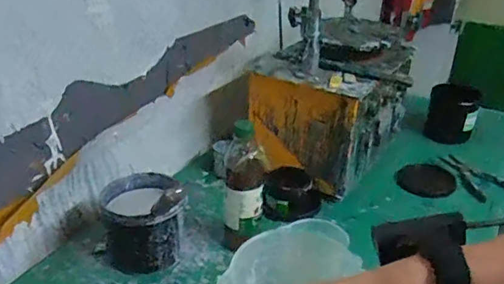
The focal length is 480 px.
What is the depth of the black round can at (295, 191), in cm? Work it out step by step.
Endpoints: (262, 195), (321, 195)
Physical size ≈ 11.7 cm
Size in the image = 321 − 262 = 59 px
Depth = focal length × physical size ÷ size in the image = 480 × 11.7 ÷ 59 = 95.2 cm
